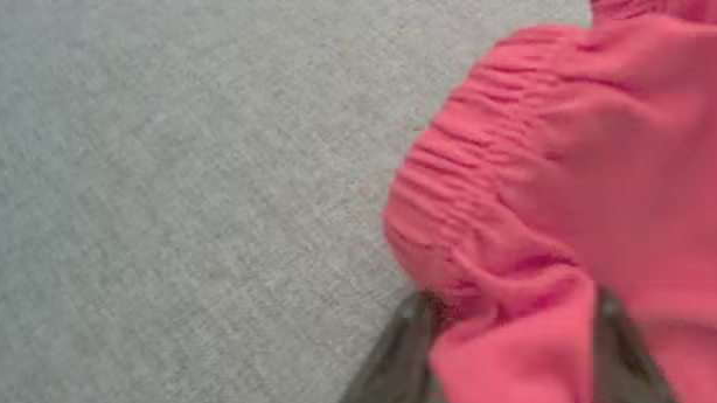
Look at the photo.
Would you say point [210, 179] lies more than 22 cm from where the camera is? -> no
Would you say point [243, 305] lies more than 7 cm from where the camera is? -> yes
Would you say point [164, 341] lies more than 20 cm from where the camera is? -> no
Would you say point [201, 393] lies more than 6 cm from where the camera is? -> yes
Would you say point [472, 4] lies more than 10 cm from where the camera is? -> yes
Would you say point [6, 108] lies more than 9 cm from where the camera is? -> yes
